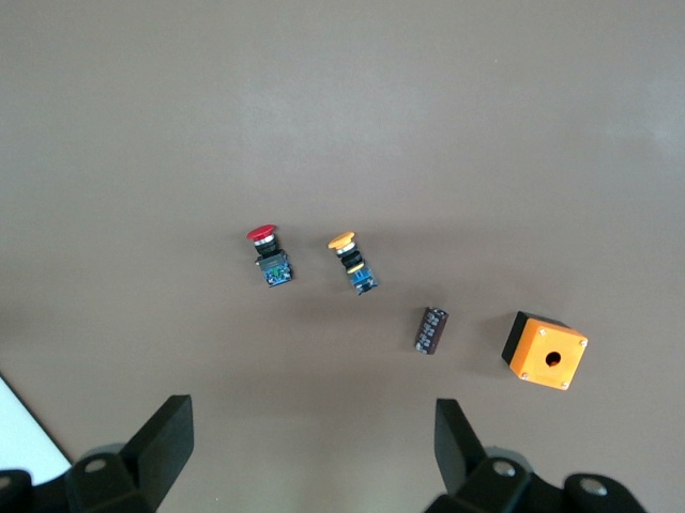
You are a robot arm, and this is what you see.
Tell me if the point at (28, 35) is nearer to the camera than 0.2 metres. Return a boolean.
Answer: false
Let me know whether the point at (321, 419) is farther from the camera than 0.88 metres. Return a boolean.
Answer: false
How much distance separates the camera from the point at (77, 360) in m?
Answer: 0.599 metres
